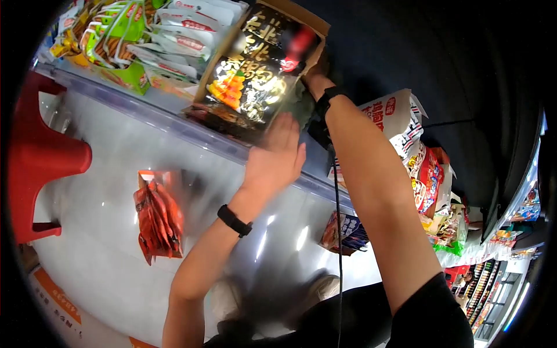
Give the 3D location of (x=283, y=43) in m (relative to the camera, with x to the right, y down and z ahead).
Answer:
(0.004, -0.192, 0.210)

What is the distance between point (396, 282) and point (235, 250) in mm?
437

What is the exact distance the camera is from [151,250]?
0.251 meters

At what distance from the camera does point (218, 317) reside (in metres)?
0.377

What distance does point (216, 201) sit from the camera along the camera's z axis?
439 mm

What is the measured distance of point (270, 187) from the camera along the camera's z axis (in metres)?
0.300

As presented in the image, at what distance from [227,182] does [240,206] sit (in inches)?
6.79

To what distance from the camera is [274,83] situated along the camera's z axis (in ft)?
0.730

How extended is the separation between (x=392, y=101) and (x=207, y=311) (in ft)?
2.338

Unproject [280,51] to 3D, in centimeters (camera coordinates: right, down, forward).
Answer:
(0.0, -17.7, 21.2)

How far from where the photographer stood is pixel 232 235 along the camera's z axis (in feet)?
0.916

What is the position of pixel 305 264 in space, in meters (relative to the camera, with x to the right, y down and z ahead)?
(0.085, 0.306, 0.548)

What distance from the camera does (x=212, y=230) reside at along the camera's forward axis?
0.886ft

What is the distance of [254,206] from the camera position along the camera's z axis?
297mm

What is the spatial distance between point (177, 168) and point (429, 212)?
0.787m

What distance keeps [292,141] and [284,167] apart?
1.92 inches

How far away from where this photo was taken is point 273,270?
0.508 meters
